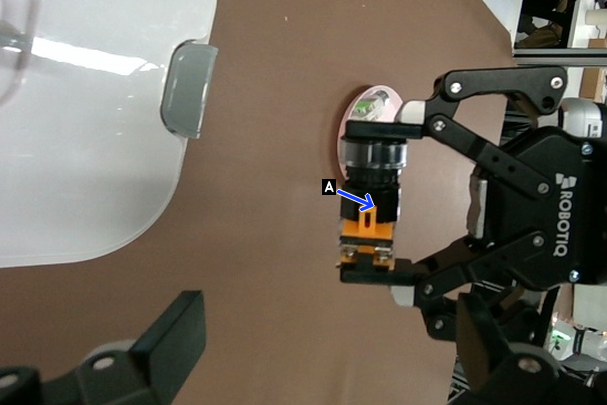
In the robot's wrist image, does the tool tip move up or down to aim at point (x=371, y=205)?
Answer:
up
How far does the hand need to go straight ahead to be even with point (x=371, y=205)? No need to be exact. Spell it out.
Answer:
four centimetres
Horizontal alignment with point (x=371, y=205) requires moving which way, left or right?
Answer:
right
